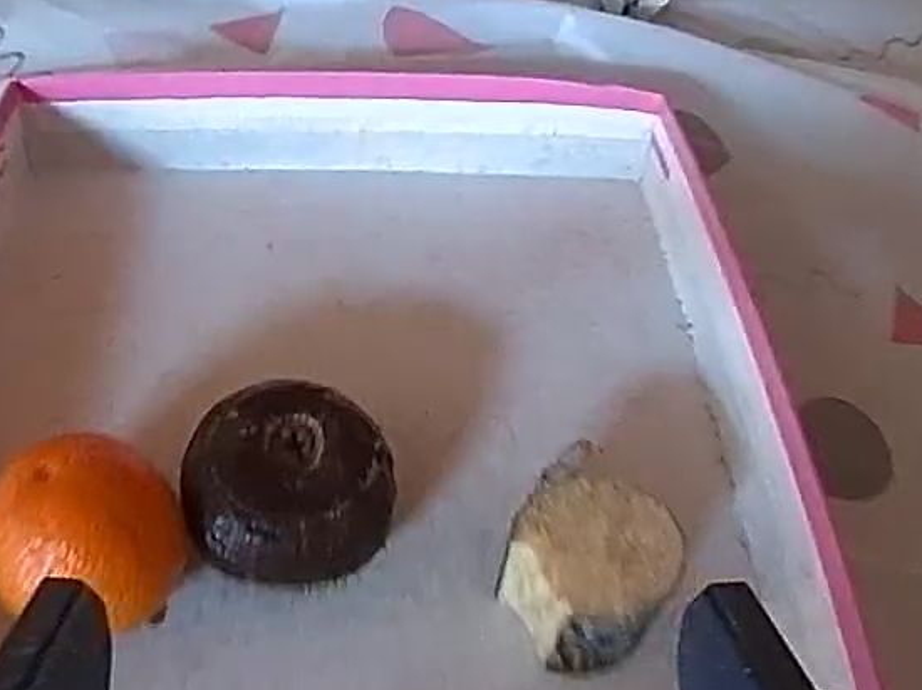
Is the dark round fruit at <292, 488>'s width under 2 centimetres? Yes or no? no
